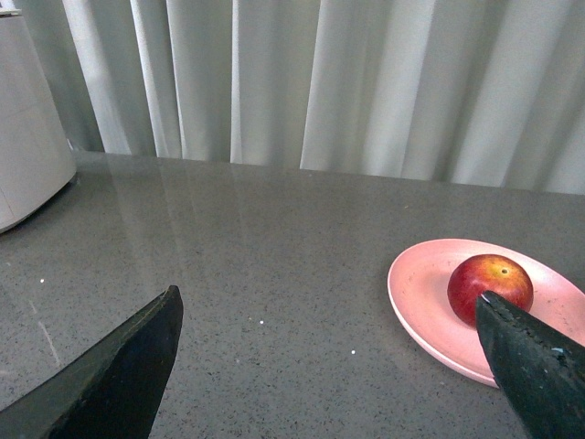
### Would a gripper starting at the right edge of the image have less or more risk of hitting the apple than one at the left edge?
more

### To keep the apple in view, which half of the photo should you cover, the right or left?
left

